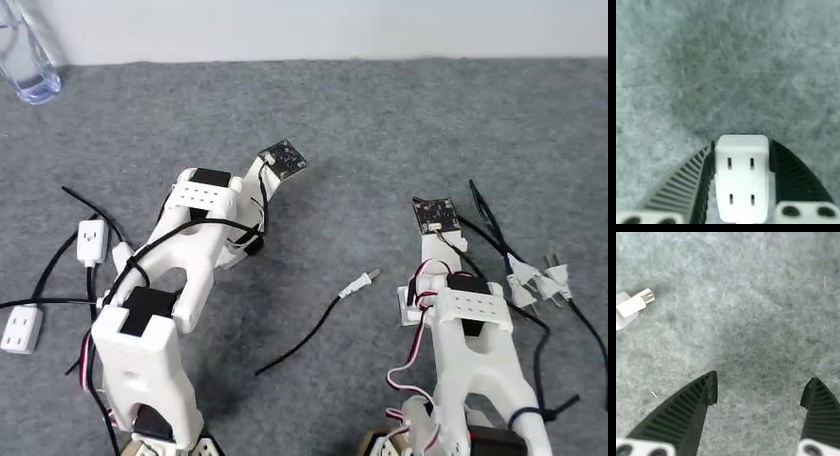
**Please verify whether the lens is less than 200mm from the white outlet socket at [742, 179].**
yes

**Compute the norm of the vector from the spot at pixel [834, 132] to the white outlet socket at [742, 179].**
roughly 59mm

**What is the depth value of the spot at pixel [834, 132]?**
roughly 118mm

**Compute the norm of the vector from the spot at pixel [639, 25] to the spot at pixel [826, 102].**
roughly 114mm

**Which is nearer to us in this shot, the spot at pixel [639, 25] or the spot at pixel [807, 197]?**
the spot at pixel [807, 197]

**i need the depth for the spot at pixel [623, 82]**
roughly 132mm

